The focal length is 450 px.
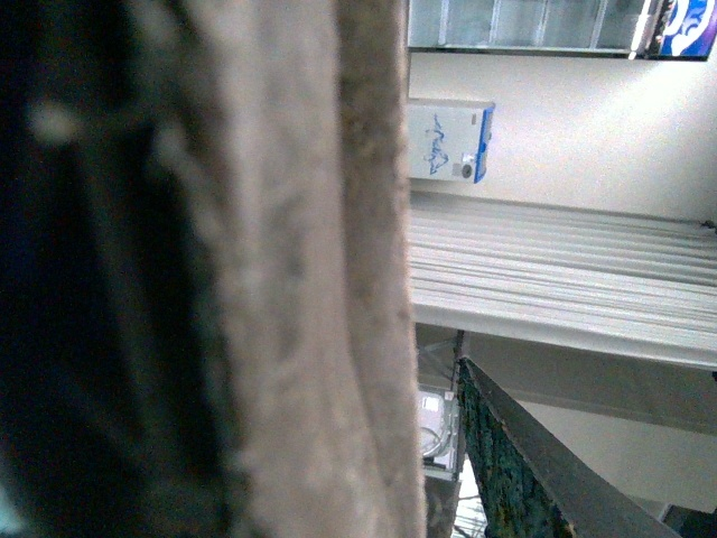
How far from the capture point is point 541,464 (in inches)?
2.75

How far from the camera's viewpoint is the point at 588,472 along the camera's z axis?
0.07 meters

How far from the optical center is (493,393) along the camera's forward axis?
0.09m

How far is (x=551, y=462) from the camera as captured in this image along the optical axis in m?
0.07

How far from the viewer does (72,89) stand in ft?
0.17

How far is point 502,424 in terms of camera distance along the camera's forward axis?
78mm

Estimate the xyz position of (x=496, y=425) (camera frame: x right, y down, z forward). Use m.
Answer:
(0.025, 0.027, 0.079)

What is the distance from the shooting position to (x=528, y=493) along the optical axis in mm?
69

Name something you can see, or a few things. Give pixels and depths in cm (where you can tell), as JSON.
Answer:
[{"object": "white pleated curtain", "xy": [559, 279]}, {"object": "white cabinet", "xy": [449, 140]}, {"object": "dark textured bar", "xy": [525, 472], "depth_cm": 7.0}, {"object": "blurred brownish band", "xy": [303, 279]}]

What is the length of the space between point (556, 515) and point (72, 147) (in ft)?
0.26

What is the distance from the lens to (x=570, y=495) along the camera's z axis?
0.06 meters

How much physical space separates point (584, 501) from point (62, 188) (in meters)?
0.08

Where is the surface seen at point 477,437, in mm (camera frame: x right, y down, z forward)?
(24, 32, 88)
